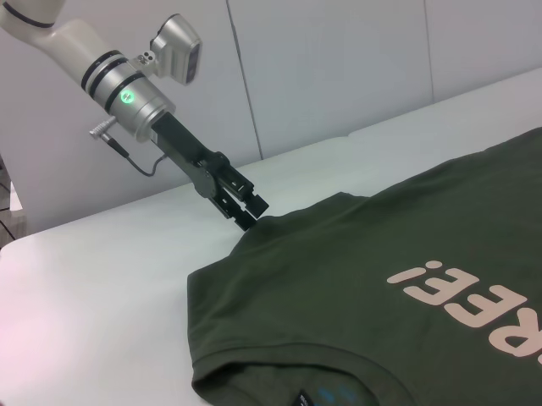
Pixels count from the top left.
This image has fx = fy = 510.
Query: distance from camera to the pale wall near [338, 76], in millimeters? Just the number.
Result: 949
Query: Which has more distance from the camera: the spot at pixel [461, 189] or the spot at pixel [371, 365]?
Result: spot at pixel [461, 189]
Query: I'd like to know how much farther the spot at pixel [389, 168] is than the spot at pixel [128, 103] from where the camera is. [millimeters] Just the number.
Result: 184
